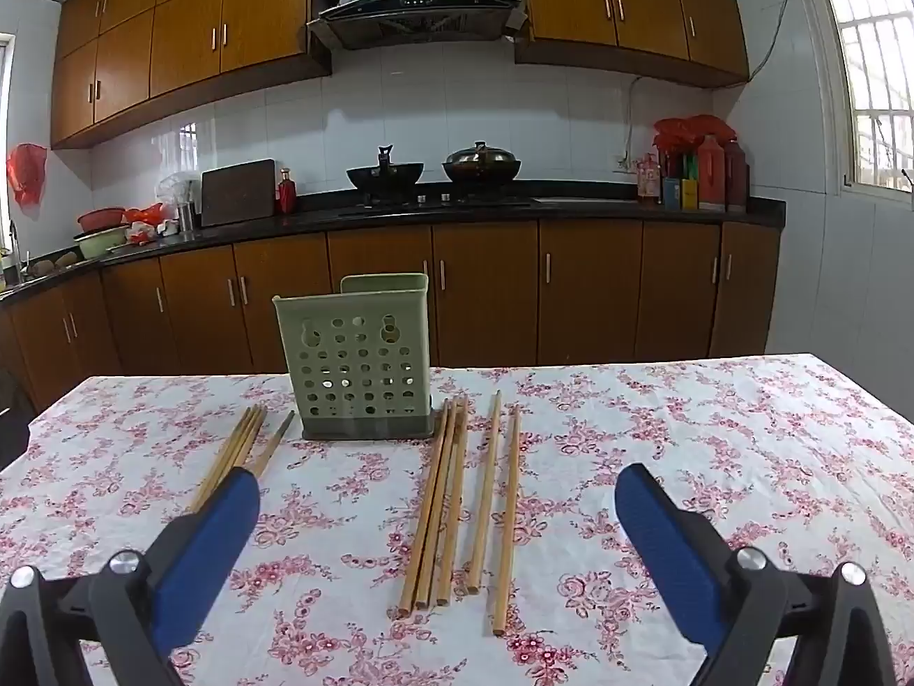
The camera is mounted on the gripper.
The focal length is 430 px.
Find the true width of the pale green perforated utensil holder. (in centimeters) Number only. 12.8
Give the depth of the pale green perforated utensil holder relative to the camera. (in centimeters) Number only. 36.4
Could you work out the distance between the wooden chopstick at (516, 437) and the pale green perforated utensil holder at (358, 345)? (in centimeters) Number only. 16.6
